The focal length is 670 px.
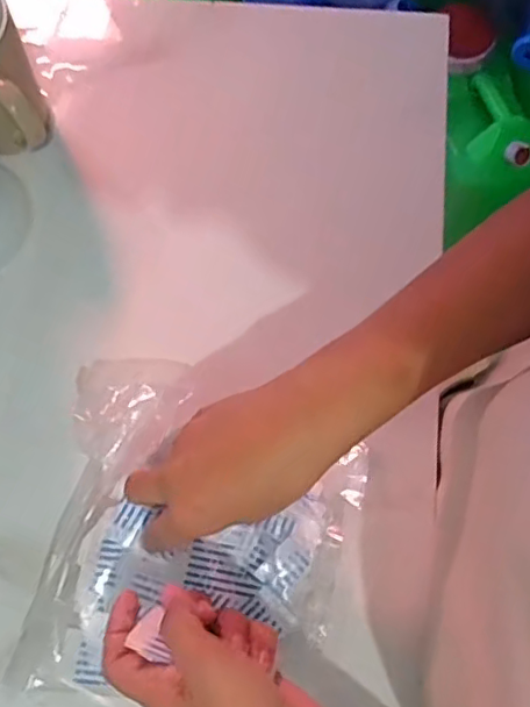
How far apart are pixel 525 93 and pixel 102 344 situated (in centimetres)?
99.3

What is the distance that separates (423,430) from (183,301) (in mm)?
194

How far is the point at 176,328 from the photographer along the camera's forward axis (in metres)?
0.482

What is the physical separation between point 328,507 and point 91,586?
0.154m

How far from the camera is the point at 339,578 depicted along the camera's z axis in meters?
0.416

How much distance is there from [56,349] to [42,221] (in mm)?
104

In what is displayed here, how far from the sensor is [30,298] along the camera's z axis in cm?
49.0

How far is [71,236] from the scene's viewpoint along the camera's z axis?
507 millimetres

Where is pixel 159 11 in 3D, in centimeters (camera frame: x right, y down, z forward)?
(-8.5, -28.0, 56.6)

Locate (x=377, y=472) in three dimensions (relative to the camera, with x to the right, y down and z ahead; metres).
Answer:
(0.075, 0.080, 0.435)

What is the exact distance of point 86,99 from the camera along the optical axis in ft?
1.794

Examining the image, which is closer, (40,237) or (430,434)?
(430,434)

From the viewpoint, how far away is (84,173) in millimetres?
528

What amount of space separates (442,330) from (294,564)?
173 millimetres

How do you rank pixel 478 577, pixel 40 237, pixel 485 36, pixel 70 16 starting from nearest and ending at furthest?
pixel 478 577
pixel 40 237
pixel 70 16
pixel 485 36

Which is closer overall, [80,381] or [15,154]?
[80,381]

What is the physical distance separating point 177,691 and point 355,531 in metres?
0.157

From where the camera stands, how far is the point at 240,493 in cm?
33.1

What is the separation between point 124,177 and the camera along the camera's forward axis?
1.732 feet

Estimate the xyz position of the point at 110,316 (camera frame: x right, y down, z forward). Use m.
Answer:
(-0.109, -0.025, 0.487)

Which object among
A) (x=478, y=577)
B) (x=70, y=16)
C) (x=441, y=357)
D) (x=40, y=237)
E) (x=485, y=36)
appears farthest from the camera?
(x=485, y=36)

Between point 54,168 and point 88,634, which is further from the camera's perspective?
point 54,168

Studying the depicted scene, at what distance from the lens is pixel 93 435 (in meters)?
0.402
